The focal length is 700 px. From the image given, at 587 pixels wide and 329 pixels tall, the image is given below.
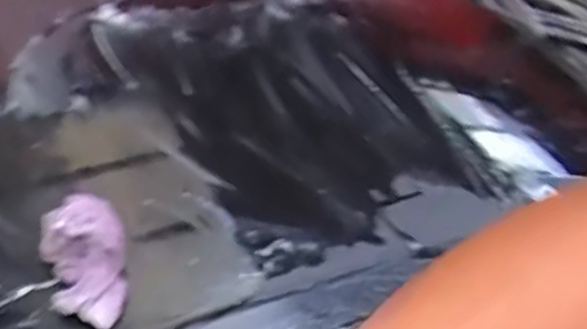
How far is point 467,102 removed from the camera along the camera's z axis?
4.654 feet

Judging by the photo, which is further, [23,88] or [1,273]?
[23,88]

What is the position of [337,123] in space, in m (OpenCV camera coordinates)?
(0.055, -0.051, 0.881)

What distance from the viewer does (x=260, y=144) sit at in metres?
0.840

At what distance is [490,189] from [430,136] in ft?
0.315

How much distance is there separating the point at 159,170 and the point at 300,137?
0.603 feet

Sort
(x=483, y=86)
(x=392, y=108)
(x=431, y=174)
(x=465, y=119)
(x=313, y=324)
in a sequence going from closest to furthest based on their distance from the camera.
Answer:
(x=313, y=324)
(x=431, y=174)
(x=392, y=108)
(x=483, y=86)
(x=465, y=119)

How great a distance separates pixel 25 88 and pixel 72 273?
0.326m

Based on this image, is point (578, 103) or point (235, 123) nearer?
point (235, 123)

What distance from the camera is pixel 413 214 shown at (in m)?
0.782

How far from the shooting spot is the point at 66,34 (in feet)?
3.144

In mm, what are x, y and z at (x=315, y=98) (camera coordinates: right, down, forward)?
(28, -84, 907)

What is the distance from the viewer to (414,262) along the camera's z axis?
0.734 metres

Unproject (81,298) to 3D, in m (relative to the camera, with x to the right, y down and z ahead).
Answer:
(-0.192, 0.121, 0.635)

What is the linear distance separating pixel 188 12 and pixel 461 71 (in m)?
0.567

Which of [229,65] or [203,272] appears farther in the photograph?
[229,65]

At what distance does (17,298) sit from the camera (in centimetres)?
65.3

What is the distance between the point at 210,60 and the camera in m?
0.955

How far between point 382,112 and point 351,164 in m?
0.095

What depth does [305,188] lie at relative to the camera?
2.628ft

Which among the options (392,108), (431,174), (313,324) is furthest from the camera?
(392,108)

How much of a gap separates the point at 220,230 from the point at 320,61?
338 mm

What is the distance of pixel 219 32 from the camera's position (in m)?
1.010
